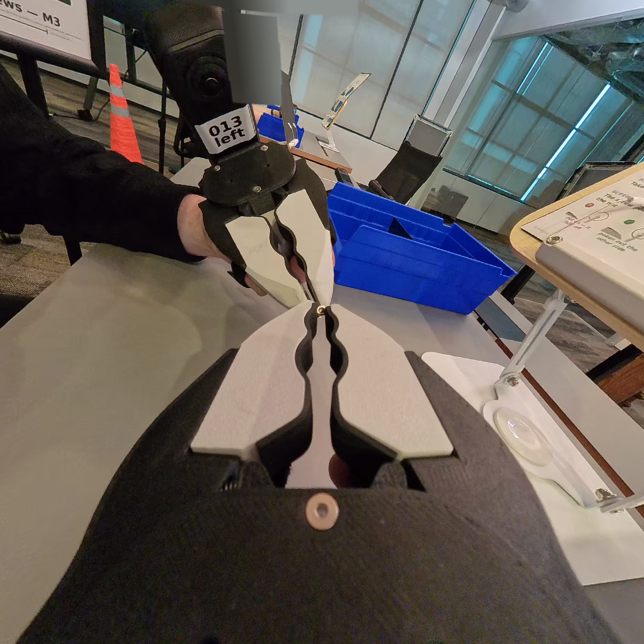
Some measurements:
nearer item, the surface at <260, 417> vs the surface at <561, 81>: surface at <260, 417>
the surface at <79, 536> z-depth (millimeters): 137
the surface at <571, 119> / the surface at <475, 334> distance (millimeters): 6705
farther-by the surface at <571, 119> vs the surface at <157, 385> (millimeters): 4387
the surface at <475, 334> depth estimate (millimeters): 452
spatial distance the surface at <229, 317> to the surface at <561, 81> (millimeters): 6679
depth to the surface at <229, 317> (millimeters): 290
